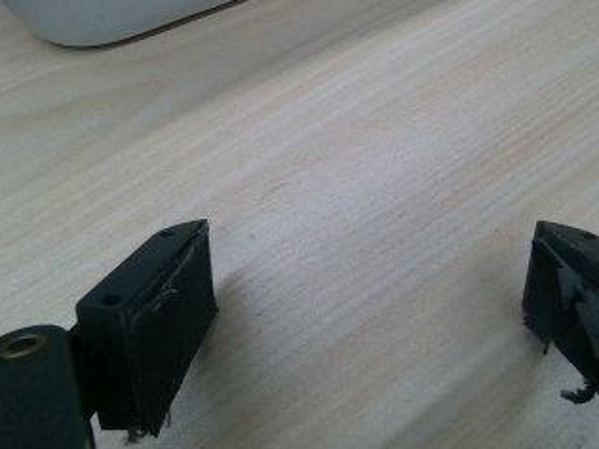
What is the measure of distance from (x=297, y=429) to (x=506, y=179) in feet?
0.28

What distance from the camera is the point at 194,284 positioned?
0.08 metres

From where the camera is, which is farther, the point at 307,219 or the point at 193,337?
the point at 307,219

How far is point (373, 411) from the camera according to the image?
8.9 centimetres

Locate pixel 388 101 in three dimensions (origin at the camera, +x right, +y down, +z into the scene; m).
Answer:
(0.029, -0.040, 0.132)

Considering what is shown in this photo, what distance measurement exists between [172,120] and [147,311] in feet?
0.27

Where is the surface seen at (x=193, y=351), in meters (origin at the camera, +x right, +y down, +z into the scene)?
(-0.021, 0.025, 0.083)

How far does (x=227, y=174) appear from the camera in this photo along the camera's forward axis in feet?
0.40

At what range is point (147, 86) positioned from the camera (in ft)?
0.47

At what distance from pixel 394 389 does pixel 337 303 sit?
24 millimetres

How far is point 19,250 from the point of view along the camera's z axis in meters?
0.12

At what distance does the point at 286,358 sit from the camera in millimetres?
96

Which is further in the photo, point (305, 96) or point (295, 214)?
point (305, 96)

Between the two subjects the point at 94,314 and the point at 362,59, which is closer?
the point at 94,314

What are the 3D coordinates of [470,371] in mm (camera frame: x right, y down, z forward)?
(39, 34, 91)

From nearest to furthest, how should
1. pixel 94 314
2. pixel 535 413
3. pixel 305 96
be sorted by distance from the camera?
pixel 94 314 → pixel 535 413 → pixel 305 96

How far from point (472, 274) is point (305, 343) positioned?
0.04 meters

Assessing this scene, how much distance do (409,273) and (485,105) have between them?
65 millimetres

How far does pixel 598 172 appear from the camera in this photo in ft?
0.37

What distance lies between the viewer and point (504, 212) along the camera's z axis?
109 millimetres

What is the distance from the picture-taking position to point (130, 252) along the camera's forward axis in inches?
4.44

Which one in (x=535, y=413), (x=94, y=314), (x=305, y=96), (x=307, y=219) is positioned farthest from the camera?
(x=305, y=96)

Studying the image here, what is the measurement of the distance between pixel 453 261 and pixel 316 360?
43 millimetres
